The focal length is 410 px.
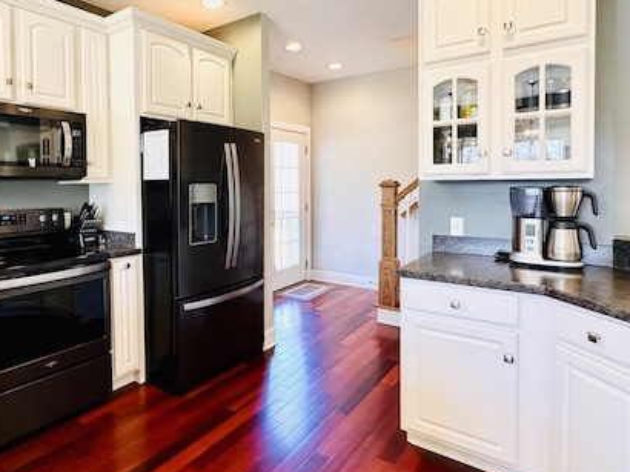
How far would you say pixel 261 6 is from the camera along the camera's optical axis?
294cm

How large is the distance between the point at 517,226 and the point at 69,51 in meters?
2.84

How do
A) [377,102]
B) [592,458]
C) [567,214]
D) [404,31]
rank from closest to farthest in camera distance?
[592,458]
[567,214]
[404,31]
[377,102]

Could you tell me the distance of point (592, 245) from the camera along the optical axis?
2240mm

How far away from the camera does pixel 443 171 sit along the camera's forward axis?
7.85ft

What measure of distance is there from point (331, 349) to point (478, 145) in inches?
78.1

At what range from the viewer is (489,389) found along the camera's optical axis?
2.05m

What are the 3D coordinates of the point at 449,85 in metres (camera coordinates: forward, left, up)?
(2.33, -0.73, 0.85)

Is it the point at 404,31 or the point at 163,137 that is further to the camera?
the point at 404,31

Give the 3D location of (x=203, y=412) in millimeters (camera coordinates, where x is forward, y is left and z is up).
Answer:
(2484, 677, -1031)

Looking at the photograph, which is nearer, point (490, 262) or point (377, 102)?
point (490, 262)

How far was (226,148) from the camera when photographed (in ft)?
9.14

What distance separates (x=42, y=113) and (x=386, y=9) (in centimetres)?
257

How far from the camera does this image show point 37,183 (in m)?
2.57

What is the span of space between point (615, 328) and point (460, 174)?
39.6 inches

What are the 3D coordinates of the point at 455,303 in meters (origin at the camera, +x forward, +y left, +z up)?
(2.06, -0.63, -0.30)

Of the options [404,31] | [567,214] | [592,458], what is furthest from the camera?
[404,31]

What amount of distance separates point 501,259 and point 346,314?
219cm

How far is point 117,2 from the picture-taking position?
8.90 feet

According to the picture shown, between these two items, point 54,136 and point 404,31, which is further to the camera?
point 404,31

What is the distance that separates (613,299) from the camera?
172 centimetres

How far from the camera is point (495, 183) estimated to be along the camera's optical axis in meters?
2.49

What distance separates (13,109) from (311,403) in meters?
2.48
